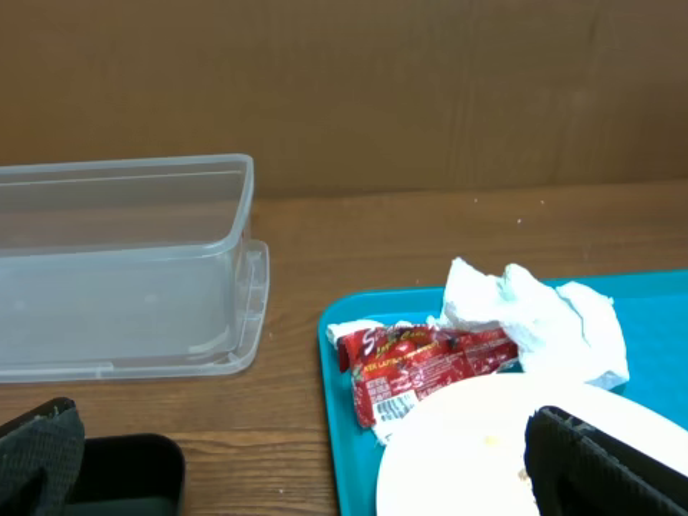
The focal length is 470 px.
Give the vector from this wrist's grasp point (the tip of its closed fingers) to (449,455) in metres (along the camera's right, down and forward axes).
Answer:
(0.067, 0.077, 0.172)

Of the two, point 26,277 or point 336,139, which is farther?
point 336,139

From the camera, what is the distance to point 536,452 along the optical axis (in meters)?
0.095

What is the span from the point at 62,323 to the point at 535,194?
551 millimetres

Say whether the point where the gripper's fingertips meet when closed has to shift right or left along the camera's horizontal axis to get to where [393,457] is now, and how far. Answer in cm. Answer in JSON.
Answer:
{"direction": "right", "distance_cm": 3.4}

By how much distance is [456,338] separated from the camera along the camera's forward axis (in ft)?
1.014

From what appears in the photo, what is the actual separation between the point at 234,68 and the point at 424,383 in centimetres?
42.3

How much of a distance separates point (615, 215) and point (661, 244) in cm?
7.2

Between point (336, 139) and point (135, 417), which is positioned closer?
point (135, 417)

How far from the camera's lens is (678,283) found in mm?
416

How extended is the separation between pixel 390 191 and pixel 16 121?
48.4cm

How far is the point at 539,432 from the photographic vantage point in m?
0.094

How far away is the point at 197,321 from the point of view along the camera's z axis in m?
0.322

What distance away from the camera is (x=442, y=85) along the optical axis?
56.3cm

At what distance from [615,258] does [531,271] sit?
91mm

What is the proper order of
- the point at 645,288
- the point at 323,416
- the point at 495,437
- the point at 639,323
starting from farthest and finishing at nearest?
the point at 645,288 > the point at 639,323 > the point at 323,416 > the point at 495,437

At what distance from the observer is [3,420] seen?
0.295 metres

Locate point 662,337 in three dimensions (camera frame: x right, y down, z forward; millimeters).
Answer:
(240, 60, 368)

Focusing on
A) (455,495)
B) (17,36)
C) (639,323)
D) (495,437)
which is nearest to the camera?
(455,495)

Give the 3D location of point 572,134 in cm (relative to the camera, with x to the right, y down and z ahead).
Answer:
(28.6, -15.6, 60.5)

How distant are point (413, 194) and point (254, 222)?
0.213 metres

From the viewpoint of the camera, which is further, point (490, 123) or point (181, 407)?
point (490, 123)

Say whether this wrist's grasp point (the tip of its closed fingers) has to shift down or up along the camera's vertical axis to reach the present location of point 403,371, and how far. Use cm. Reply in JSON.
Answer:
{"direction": "down", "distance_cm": 3.9}

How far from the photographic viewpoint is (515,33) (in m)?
0.539

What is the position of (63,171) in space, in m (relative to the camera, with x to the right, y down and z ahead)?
(-0.261, -0.081, 0.413)

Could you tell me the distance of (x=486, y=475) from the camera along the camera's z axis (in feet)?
0.855

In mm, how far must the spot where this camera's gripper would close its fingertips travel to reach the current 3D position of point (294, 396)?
235
